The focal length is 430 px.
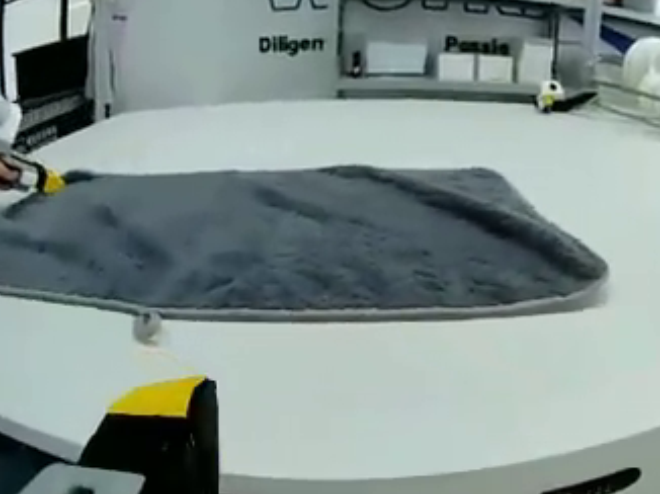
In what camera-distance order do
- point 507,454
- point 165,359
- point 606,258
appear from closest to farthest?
point 507,454 < point 165,359 < point 606,258

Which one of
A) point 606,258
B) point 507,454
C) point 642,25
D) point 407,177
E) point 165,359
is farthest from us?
point 642,25

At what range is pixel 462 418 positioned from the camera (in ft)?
0.70

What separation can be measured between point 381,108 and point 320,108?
0.556 ft

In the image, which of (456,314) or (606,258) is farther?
(606,258)

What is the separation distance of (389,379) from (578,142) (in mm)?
733

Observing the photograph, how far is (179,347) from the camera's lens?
0.28m

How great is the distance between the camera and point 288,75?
2829 millimetres

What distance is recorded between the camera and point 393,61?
7.990 feet

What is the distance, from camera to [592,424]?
188 mm

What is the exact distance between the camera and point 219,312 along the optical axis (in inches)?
12.21

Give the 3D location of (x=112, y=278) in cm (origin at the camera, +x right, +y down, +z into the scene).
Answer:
(-20.0, 3.3, 35.4)

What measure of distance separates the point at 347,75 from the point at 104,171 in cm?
207.0

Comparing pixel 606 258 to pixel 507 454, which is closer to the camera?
pixel 507 454

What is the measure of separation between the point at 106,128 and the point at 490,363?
120.0 centimetres

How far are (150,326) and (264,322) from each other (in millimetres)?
89

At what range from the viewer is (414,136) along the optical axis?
78.6 centimetres

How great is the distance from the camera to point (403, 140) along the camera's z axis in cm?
76.1

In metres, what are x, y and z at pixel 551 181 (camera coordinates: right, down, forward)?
(0.308, -0.089, 0.537)

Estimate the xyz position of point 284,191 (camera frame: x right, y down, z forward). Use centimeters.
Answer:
(-5.4, -6.3, 49.8)

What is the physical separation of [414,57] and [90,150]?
6.976 feet

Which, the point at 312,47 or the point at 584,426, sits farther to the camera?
the point at 312,47

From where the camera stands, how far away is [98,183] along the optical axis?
1.883 feet
